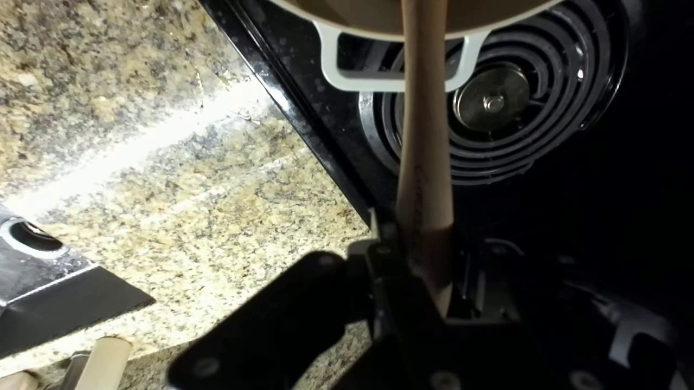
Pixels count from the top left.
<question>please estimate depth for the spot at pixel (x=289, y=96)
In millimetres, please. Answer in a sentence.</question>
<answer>The distance between the lens and the spot at pixel (x=289, y=96) is 331 mm.</answer>
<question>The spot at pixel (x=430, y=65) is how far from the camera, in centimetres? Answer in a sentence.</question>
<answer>The range from the camera to the spot at pixel (x=430, y=65) is 15.2 cm.</answer>
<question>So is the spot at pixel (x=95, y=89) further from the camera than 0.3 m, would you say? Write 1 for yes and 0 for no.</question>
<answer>1</answer>
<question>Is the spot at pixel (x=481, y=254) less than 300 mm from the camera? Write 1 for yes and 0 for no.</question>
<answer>1</answer>
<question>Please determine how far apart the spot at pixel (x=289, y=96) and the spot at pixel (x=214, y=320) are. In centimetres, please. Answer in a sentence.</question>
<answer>Going straight from the spot at pixel (x=289, y=96) to the spot at pixel (x=214, y=320) covers 50.7 cm.</answer>
